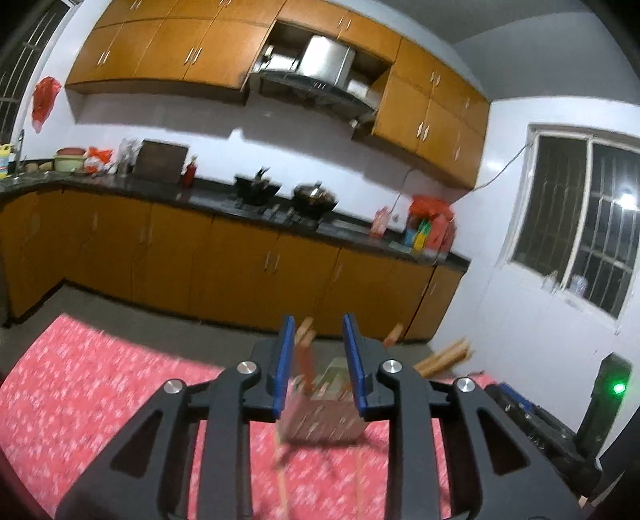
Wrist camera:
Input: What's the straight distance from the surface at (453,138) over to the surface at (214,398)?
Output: 2.21 m
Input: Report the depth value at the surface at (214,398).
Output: 0.06 m
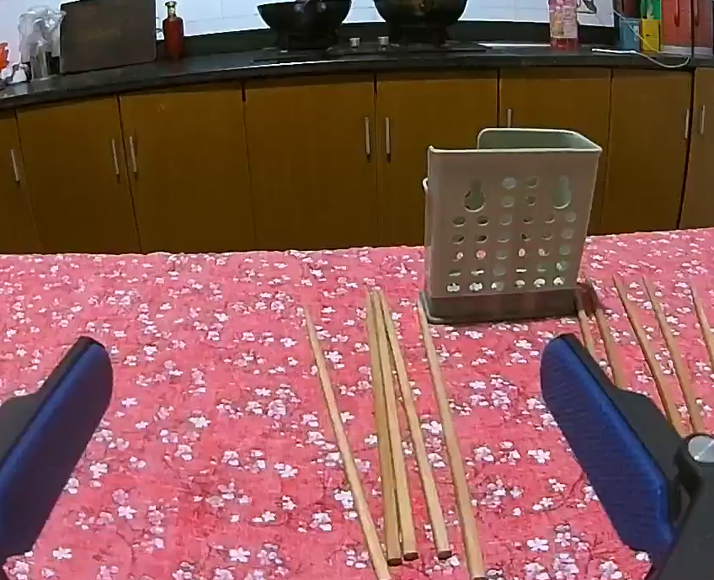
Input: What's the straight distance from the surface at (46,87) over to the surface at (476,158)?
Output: 1.60 m
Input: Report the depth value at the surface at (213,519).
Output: 0.25 m
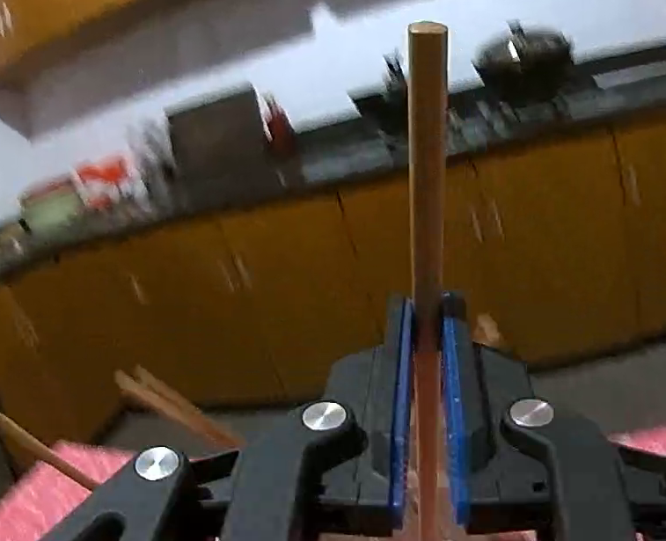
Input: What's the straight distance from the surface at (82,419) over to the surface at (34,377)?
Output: 0.27 m
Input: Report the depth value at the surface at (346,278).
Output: 1.57 m
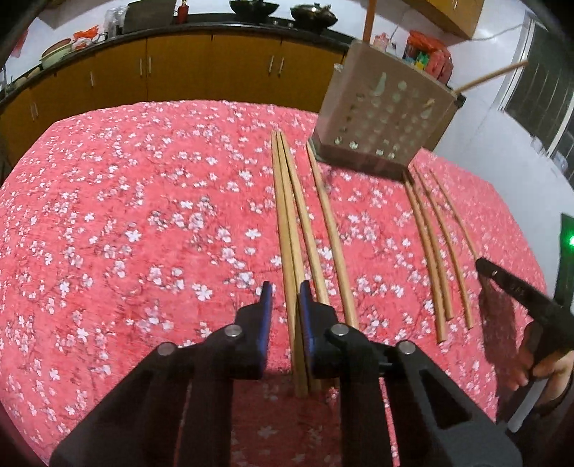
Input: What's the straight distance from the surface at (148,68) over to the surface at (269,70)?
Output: 0.71 m
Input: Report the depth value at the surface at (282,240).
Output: 0.16 m
